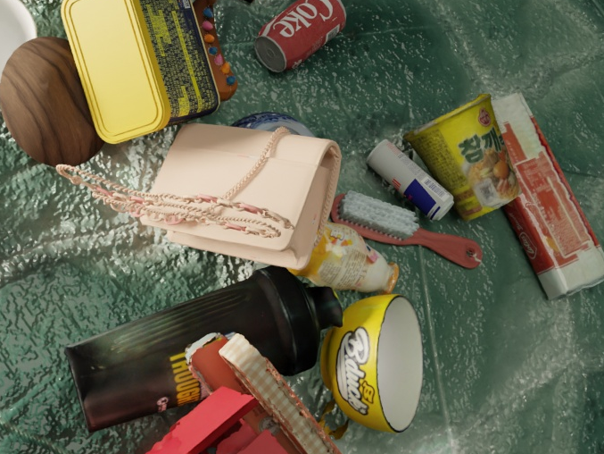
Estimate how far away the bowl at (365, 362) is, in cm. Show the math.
Edges: (381, 294), (381, 431)
True size across the view ≈ 12.1 cm
Size in the image = 431 − 294 = 137 px
Focal length ≈ 820 px
Depth = focal length × true size / size in the image = 820 × 12.1 / 137 = 72.4 cm
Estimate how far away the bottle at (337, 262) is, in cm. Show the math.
Edges: (319, 233), (393, 289)
True size across the view ≈ 8.7 cm
Size in the image = √((393 − 319)² + (289 − 233)²) = 93 px
Depth = focal length × true size / size in the image = 820 × 8.7 / 93 = 76.7 cm
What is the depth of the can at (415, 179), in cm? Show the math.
Edges: (372, 148), (447, 212)
True size across the view ≈ 10.0 cm
Size in the image = √((447 − 372)² + (212 − 148)²) = 99 px
Depth = focal length × true size / size in the image = 820 × 10.0 / 99 = 82.8 cm
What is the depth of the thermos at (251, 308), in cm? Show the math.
Edges: (74, 382), (339, 303)
True size across the view ≈ 23.2 cm
Size in the image = √((339 − 74)² + (382 − 303)²) = 277 px
Depth = focal length × true size / size in the image = 820 × 23.2 / 277 = 68.7 cm
